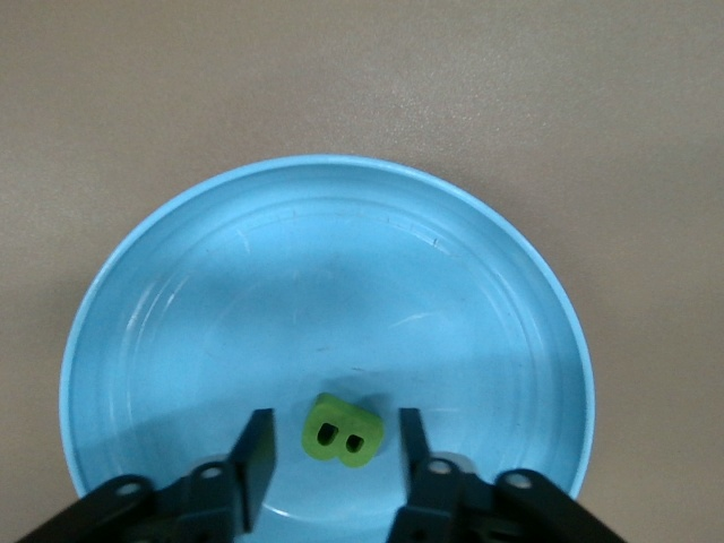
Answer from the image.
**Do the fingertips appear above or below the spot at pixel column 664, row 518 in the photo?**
above

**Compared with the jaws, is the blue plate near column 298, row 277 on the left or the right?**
left

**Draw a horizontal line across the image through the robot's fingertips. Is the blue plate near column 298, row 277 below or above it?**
above

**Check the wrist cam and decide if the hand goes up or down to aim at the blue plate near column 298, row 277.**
up

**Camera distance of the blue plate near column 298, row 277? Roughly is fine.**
about 7 inches

